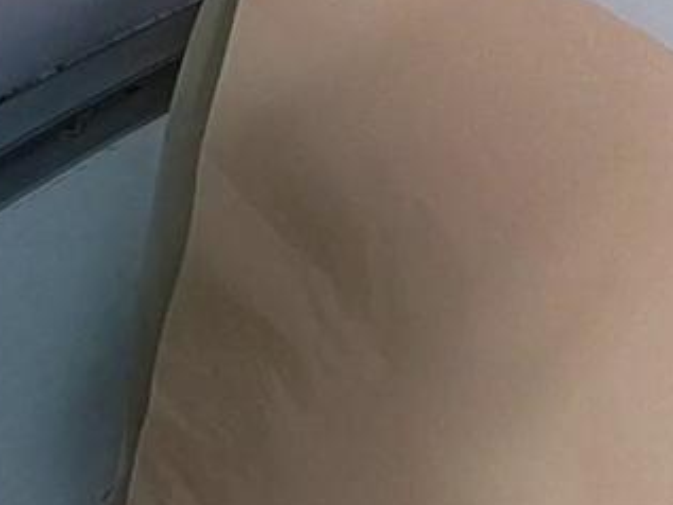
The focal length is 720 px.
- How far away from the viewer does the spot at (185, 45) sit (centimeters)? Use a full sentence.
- The distance between the lens and the spot at (185, 45) is 15.3 cm.
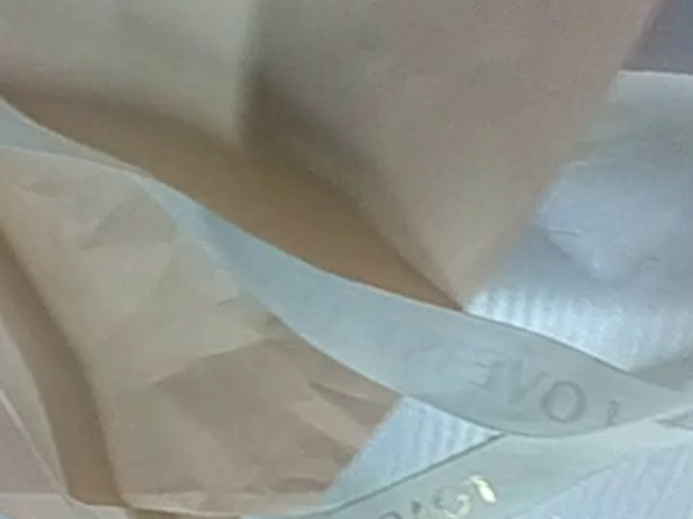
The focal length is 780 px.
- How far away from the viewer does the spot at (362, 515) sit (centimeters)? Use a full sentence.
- The distance between the lens and the spot at (362, 515) is 22.1 cm.
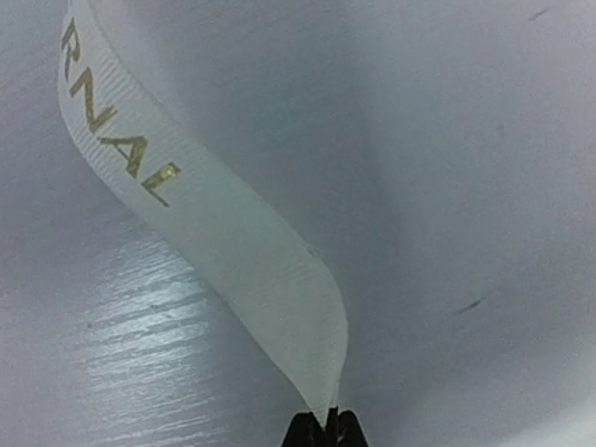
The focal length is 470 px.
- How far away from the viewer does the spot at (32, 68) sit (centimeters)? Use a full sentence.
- The distance between the lens and the spot at (32, 68) is 8.6 cm.
